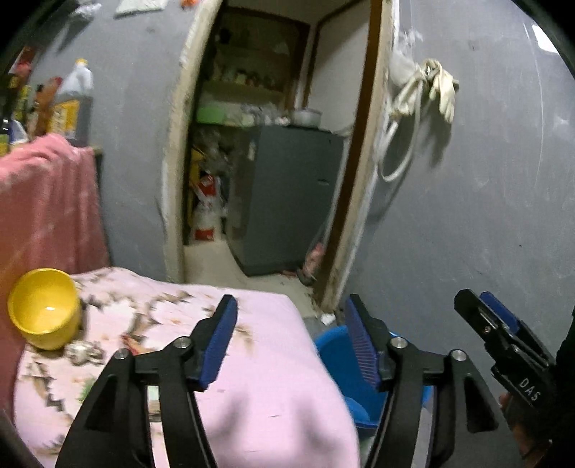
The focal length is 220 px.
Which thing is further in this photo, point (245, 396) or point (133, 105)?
point (133, 105)

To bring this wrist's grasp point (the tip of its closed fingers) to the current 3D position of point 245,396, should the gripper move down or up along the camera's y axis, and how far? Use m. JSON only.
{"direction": "down", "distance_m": 0.143}

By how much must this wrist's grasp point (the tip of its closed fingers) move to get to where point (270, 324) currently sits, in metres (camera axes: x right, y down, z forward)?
(-0.028, 0.090, 0.186)

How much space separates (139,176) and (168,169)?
0.092 metres

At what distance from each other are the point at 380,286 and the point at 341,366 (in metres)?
0.520

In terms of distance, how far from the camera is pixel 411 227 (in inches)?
30.49

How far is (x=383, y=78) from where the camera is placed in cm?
65.7

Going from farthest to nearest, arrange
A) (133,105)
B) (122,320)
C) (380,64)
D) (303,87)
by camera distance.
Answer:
(303,87) → (380,64) → (133,105) → (122,320)

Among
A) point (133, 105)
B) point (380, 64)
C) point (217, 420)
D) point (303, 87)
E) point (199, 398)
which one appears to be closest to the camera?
point (217, 420)

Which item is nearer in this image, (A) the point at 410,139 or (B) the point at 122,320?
(B) the point at 122,320

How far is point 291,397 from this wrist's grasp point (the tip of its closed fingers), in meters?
0.170

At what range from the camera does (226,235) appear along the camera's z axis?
1641 millimetres

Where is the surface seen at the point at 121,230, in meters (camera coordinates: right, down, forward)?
(-0.532, -0.037, 0.554)

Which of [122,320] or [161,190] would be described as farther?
[161,190]

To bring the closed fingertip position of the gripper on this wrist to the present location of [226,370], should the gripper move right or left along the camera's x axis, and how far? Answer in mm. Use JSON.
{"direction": "left", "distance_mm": 77}

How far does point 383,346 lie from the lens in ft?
0.240

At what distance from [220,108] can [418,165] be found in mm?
1511

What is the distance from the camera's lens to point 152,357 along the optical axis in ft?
0.214

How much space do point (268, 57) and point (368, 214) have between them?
5.622 feet

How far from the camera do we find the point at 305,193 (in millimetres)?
1187

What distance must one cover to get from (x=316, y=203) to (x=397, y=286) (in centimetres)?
65.0

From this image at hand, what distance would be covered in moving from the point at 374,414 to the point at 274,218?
100.5 centimetres

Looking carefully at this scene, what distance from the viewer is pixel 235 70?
4.731 ft

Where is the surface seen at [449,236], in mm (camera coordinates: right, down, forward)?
(558, -19, 616)

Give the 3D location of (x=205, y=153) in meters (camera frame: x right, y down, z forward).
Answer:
(-0.608, -0.644, 1.431)

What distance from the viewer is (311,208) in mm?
1247

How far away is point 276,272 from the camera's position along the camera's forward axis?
1.384 metres
